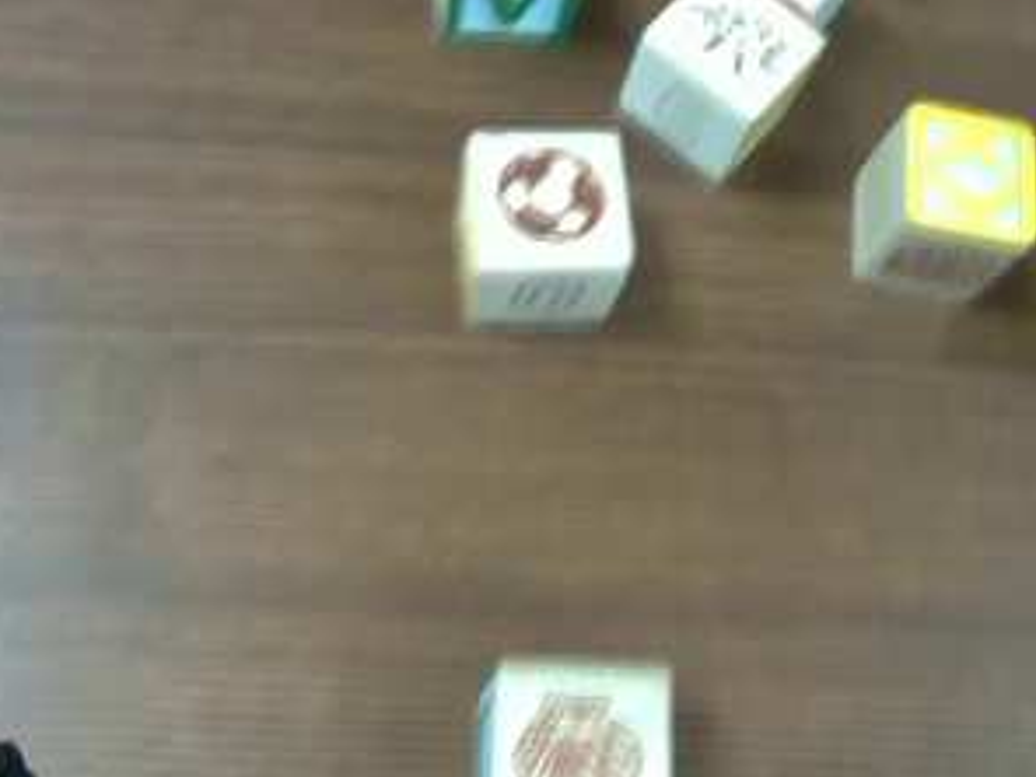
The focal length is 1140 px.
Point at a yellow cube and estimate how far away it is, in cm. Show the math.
Pixel: (946, 180)
Opposite edges: (946, 106), (946, 299)
Apparent size = 299 - 106 = 193 px
True size ~ 4.3 cm
Distance from the camera = focal length * true size / apparent size = 1140 * 4.3 / 193 = 25.4 cm
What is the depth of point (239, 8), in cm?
25.8
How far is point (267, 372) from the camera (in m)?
0.231
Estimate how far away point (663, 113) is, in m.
0.253
